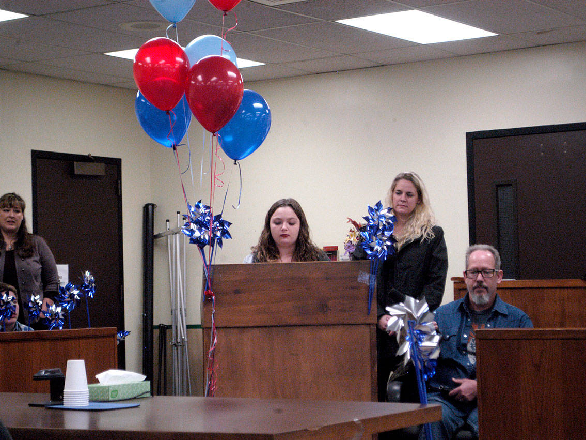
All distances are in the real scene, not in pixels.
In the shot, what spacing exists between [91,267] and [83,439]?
588cm

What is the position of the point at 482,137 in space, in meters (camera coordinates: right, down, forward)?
(1.49, -0.65, 6.64)

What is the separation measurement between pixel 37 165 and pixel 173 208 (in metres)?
1.43

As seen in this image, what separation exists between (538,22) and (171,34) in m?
2.54

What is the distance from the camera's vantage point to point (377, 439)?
314cm

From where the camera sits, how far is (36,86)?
23.4ft

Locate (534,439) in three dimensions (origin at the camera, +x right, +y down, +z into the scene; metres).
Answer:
(0.80, 0.73, 2.81)

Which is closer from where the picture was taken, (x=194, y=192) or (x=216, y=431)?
(x=216, y=431)

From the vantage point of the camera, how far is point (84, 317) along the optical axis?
24.6ft

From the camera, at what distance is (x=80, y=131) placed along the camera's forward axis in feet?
24.5

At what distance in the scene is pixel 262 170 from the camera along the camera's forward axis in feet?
25.1

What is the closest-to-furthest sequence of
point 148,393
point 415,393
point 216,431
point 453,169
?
point 216,431
point 148,393
point 415,393
point 453,169

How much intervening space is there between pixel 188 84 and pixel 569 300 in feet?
9.25

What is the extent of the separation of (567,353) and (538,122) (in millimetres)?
3955

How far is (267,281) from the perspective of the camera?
3.26 metres

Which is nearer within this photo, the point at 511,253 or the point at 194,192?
the point at 511,253

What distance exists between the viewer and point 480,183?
6.68 meters

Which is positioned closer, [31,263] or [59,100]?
[31,263]

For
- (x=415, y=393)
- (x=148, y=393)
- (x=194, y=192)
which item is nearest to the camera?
(x=148, y=393)

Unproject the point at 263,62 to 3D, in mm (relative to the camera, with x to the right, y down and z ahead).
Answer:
(-241, -1284, 6926)

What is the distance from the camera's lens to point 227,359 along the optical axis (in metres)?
3.25

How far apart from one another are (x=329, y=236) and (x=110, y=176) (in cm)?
210

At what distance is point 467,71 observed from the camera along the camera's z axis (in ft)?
22.1
